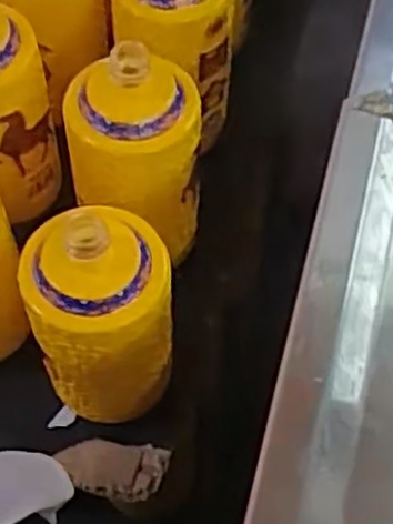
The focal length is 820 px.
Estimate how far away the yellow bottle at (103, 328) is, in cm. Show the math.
Edge pixels: (96, 205), (98, 423)
Actual span ≈ 13.9 cm
Span in the image = √((98 − 96)² + (423 − 205)²) = 218 px
Depth = focal length × actual span / span in the image = 820 × 13.9 / 218 = 52.3 cm
